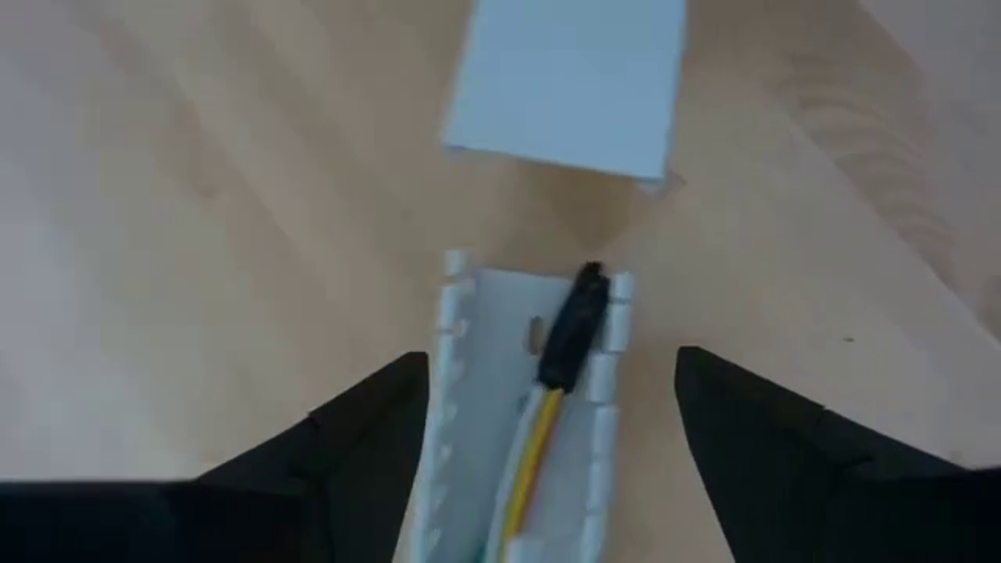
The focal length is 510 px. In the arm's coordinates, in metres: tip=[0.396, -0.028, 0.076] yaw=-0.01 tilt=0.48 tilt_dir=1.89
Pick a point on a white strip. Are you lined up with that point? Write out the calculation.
White strip: at (534, 405)
Spot straight below the gripper: (566, 362)
Offset right in the picture ≈ -0.012 m
Offset up in the picture ≈ -0.015 m
Picture right, in the arm's axes = (cos(yaw), sin(yaw)) = (cos(-0.01), sin(-0.01)) = (1.000, -0.010)
Picture up, in the arm's axes = (-sin(yaw), cos(yaw)) = (0.010, 1.000)
Move = offset right * picture right + offset up * picture up = -0.012 * (1.000, -0.010) + (-0.015) * (0.010, 1.000) = (-0.012, -0.015) m
Goal = tip + move = (0.396, -0.028) + (-0.012, -0.015) = (0.384, -0.043) m
Length of the move = sqrt((-0.012)^2 + (-0.015)^2) = 0.019 m
Lined up (within 0.02 m)? 0.019 < 0.02, so yes
